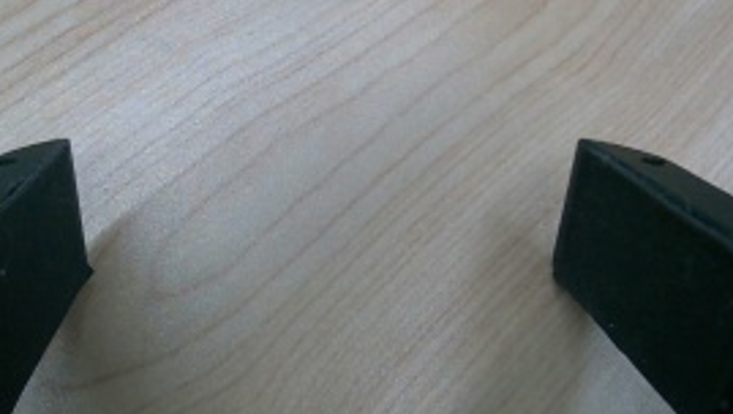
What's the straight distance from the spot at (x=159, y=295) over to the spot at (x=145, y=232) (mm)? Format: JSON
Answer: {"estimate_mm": 12}
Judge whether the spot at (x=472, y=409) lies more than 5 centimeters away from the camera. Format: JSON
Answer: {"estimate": true}
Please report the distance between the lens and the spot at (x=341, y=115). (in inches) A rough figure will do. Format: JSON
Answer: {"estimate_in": 4}
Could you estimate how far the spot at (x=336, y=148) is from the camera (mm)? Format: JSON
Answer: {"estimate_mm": 110}
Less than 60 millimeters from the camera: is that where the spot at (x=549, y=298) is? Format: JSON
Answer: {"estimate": false}
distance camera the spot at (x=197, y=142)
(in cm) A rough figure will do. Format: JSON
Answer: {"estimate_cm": 11}
